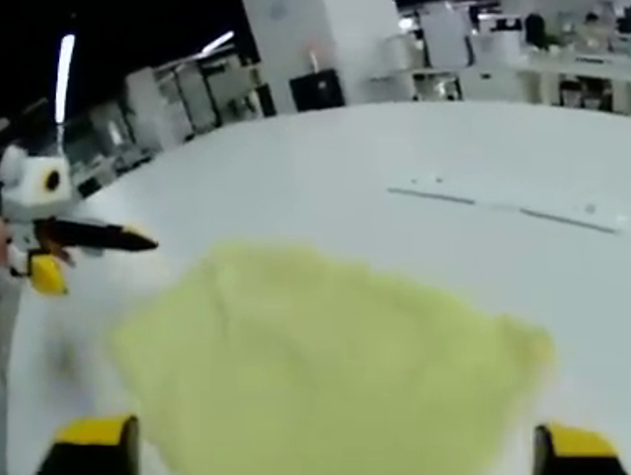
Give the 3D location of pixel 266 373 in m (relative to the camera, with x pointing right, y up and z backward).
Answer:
(-0.035, -0.094, -0.226)

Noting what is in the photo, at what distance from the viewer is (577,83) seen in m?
3.163

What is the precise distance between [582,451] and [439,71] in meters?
2.510

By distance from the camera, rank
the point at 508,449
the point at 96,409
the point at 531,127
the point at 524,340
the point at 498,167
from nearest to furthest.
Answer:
the point at 508,449 < the point at 524,340 < the point at 96,409 < the point at 498,167 < the point at 531,127

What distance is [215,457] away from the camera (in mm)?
177

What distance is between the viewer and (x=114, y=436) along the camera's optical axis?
79 mm

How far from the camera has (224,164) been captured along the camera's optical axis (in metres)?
0.894

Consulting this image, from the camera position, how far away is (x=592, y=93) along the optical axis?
3065 mm

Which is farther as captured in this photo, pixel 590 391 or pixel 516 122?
pixel 516 122

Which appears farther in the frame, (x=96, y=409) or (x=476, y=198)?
(x=476, y=198)

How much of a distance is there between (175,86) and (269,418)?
6.336 m

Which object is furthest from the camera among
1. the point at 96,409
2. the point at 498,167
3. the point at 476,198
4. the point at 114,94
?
the point at 114,94

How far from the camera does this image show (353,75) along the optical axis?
2.571 metres

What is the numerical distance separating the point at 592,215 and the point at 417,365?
0.260m

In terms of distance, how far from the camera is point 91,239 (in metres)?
0.344

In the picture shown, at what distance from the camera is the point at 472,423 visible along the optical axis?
0.149 metres

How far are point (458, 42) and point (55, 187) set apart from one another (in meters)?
2.381

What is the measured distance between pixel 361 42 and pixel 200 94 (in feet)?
13.301

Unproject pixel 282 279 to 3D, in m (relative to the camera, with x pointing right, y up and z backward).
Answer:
(-0.030, -0.038, -0.313)

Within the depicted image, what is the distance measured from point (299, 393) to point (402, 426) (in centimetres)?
7.1

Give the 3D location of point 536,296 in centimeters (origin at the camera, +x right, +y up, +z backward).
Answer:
(16.5, -4.1, -21.8)

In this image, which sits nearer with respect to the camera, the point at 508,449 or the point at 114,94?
the point at 508,449

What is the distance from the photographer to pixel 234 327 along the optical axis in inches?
11.02
